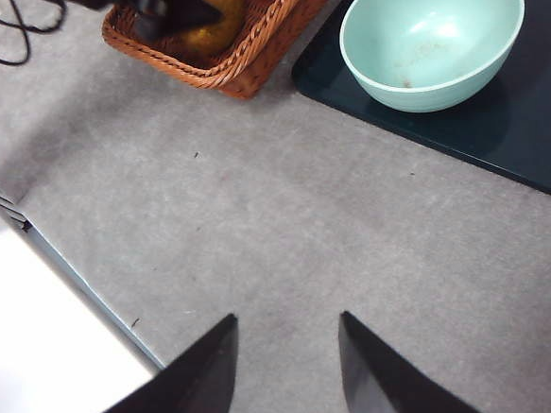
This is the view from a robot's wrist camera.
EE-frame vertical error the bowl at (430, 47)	Up by 8.0 cm.
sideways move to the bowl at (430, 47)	Right by 11.7 cm.
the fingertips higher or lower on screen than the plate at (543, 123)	Lower.
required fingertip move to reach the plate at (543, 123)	Right by 17.7 cm, up by 3.1 cm and forward by 19.5 cm.
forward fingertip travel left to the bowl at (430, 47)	27.2 cm.
